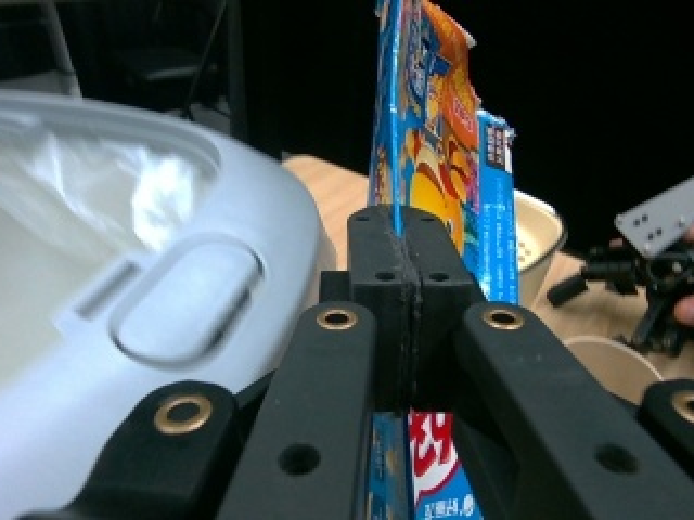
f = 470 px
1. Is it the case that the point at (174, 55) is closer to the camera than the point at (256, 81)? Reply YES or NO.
NO
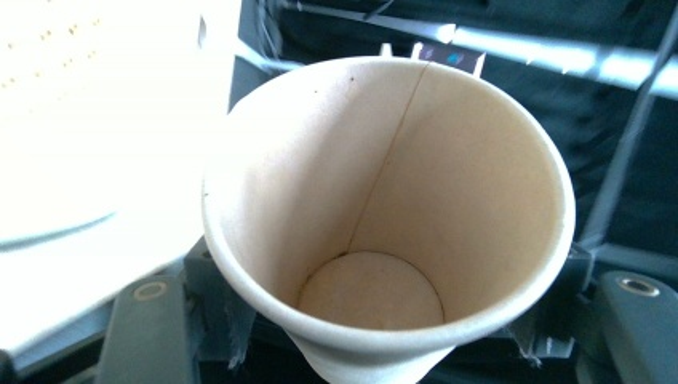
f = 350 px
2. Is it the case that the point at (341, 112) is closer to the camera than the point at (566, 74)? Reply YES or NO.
YES
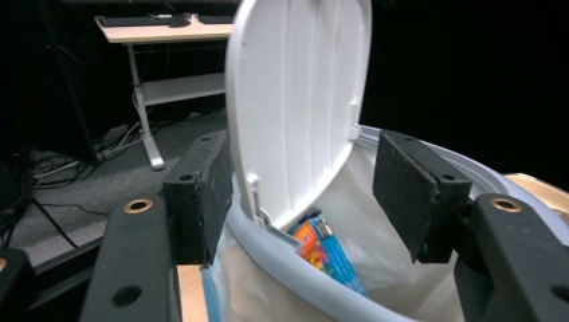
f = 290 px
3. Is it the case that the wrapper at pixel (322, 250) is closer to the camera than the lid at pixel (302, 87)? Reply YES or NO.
NO
